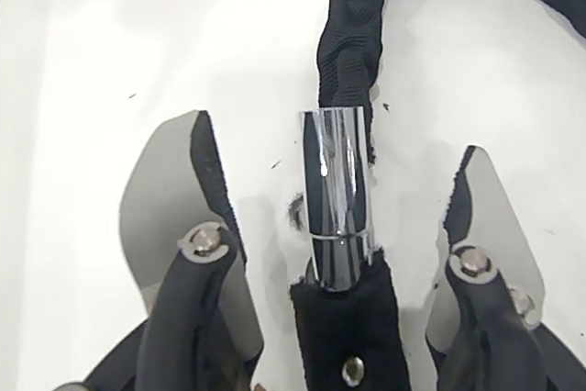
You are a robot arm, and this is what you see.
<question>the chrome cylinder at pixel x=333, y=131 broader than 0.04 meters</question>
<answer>No</answer>
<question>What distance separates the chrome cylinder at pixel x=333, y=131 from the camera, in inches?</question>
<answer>4.6</answer>
